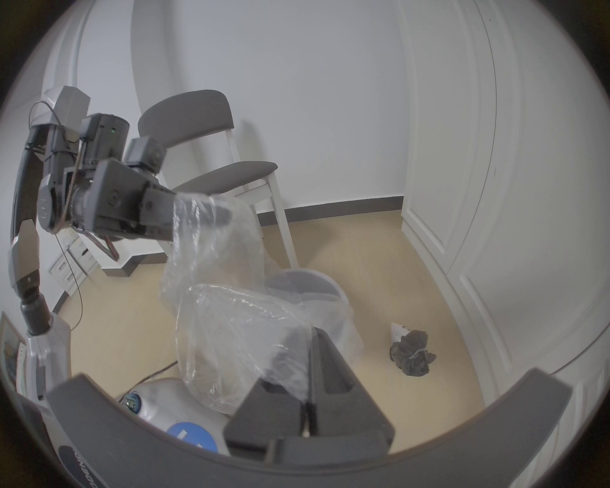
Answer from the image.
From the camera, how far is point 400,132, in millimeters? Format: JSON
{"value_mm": 669}
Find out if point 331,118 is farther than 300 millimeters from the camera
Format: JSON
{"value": true}
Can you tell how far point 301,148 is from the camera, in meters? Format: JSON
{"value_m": 0.76}
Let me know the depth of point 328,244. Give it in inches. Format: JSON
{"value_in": 31}
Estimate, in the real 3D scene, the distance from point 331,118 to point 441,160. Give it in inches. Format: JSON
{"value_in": 21}
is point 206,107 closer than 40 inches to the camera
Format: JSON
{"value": true}
